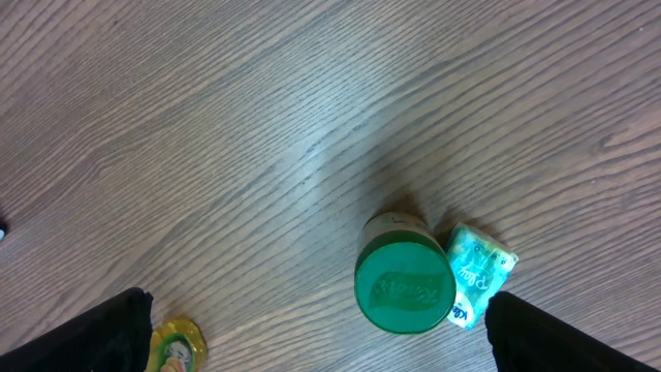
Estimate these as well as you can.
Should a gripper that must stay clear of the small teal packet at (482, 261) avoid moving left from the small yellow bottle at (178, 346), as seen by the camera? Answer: No.
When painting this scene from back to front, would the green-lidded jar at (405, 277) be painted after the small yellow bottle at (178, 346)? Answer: Yes.
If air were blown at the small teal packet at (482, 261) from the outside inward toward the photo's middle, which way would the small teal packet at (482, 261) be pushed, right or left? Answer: Left.
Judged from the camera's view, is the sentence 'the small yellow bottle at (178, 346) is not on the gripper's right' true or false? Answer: True.
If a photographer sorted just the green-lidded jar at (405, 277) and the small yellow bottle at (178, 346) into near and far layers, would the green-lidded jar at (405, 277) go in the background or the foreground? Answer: The foreground.
